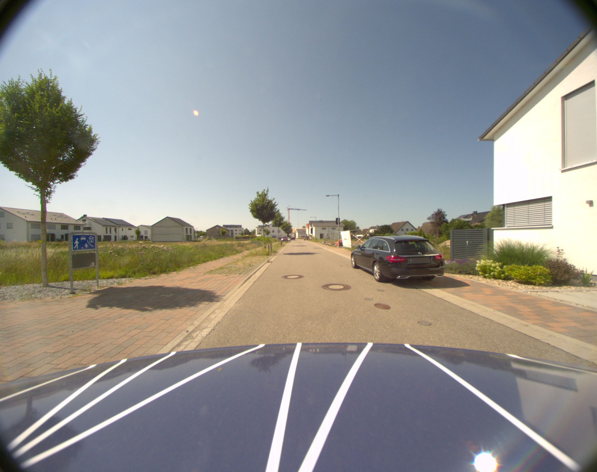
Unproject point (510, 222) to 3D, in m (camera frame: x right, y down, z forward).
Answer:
(8.19, -0.62, 8.13)

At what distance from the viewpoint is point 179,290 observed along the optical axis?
21.4 ft

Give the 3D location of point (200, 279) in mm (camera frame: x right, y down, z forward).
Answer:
(-3778, 1569, 8029)

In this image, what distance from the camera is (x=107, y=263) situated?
8468mm

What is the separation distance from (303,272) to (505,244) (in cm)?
813

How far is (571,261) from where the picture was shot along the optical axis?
625cm

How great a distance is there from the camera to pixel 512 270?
618 cm

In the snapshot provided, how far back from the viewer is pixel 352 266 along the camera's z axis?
9702mm

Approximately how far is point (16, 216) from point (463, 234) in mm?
89987

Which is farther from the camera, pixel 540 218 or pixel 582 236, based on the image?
pixel 540 218

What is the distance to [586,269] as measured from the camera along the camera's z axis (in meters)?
5.93

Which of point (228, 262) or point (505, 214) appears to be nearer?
point (505, 214)

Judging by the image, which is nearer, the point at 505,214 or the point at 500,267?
the point at 500,267

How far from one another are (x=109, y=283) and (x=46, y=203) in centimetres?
292

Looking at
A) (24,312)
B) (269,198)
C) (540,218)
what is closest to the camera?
(24,312)

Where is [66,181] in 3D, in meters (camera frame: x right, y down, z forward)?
(-6.84, -1.67, 6.14)

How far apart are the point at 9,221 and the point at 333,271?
86.1m

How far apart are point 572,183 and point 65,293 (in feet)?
49.2

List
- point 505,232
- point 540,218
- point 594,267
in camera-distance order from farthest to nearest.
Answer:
point 505,232
point 540,218
point 594,267

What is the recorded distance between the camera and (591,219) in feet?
19.1

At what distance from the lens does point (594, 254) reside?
18.9ft

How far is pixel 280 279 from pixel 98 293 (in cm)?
542

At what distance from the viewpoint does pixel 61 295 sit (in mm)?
5719
